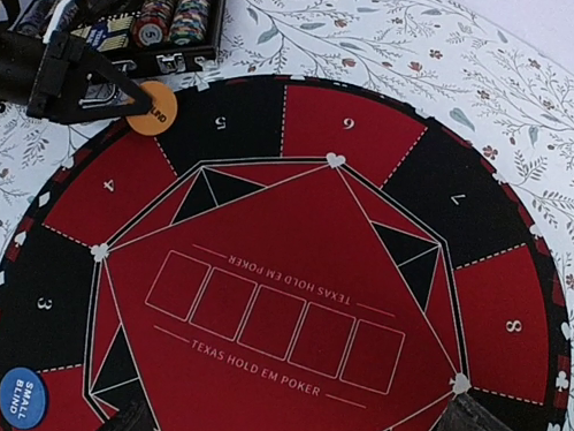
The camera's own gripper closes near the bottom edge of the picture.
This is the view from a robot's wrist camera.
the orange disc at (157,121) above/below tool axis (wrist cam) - up by 1.1 in
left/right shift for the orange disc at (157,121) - left by 4.8 in
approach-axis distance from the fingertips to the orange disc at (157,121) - 10.7 in
